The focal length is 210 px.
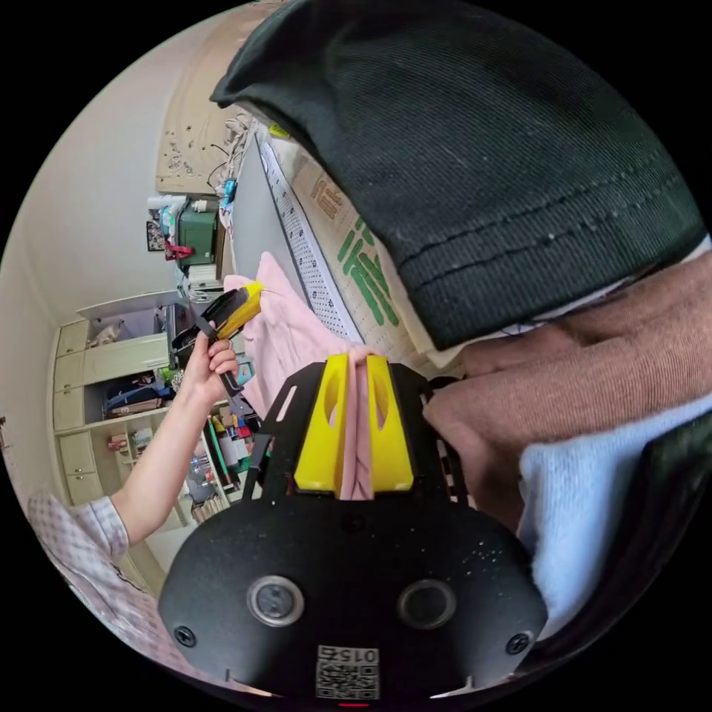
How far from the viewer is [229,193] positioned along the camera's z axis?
77.7cm

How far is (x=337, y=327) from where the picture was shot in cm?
21.0

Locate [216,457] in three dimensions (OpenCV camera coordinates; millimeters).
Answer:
(-1268, 897, 1548)

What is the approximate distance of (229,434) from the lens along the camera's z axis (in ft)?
6.086

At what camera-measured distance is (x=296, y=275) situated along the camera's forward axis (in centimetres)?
26.5

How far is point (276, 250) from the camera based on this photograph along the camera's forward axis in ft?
1.024

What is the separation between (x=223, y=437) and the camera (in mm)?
1789

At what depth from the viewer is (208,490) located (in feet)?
4.744

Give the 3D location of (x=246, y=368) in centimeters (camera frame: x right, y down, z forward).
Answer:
(-113.5, 9.1, 203.4)

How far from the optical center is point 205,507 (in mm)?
1273

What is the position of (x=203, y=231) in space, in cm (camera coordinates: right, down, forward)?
(-107.4, -91.3, 108.6)

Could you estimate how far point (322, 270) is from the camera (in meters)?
0.216
